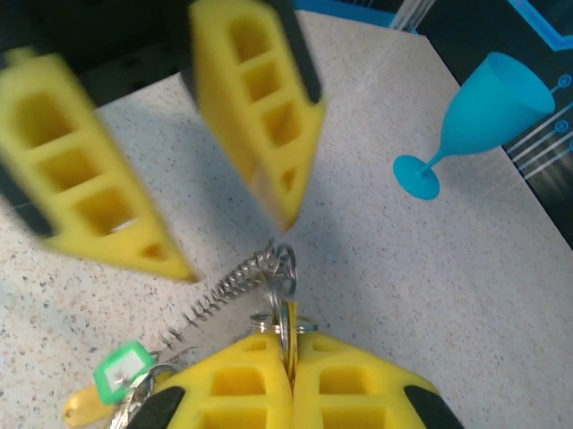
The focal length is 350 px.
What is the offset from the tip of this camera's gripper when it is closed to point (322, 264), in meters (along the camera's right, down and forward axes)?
(0.034, 0.013, 0.261)

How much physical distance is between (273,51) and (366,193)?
1.159 feet

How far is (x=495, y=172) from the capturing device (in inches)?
22.12

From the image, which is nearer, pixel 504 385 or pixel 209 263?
pixel 209 263

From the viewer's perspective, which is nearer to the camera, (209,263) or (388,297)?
(209,263)

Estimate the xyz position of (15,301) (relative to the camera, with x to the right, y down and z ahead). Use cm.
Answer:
(-19.3, 5.9, 24.6)

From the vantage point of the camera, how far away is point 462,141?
385 millimetres

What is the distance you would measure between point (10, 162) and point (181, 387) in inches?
2.36

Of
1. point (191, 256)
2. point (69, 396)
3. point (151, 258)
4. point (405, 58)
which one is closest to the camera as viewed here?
point (151, 258)

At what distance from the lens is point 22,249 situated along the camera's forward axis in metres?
0.27

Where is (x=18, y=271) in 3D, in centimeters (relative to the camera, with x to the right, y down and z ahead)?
(-19.9, 3.9, 25.6)

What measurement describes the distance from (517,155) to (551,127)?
0.213 feet

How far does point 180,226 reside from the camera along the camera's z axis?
32.1 centimetres

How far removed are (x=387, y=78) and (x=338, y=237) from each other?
353mm

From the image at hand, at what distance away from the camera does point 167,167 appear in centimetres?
34.9

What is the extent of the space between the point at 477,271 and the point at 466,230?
6.0 centimetres

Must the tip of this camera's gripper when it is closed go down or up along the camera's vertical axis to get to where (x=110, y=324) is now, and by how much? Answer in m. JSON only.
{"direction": "down", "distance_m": 0.045}

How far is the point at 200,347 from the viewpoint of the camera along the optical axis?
27.5cm

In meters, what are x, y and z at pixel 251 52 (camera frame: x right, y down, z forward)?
(-0.010, -0.046, 0.096)

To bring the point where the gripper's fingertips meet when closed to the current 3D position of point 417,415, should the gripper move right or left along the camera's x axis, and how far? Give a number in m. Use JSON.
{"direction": "right", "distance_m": 0.019}

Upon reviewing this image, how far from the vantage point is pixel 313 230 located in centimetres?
37.3

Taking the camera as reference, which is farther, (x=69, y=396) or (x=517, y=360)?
(x=517, y=360)

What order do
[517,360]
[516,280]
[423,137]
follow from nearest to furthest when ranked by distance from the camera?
1. [517,360]
2. [516,280]
3. [423,137]

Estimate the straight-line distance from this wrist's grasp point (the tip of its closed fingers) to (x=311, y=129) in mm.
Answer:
60

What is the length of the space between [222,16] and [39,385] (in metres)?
0.26

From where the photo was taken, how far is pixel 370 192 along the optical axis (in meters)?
0.43

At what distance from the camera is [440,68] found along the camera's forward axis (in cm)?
68.5
